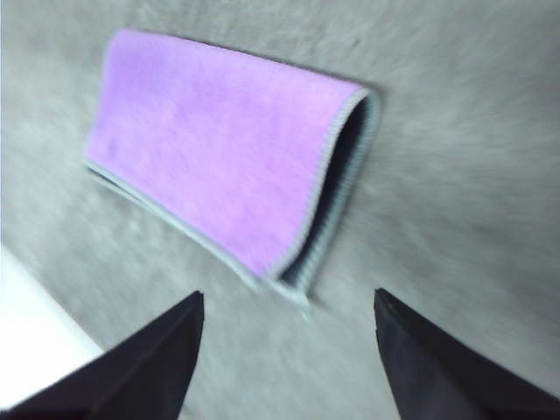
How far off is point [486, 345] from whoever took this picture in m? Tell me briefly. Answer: The depth is 0.162 m.
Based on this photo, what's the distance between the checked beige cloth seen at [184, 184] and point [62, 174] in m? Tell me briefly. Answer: I don't see the checked beige cloth anywhere in the frame.
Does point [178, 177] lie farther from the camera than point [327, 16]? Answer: Yep.
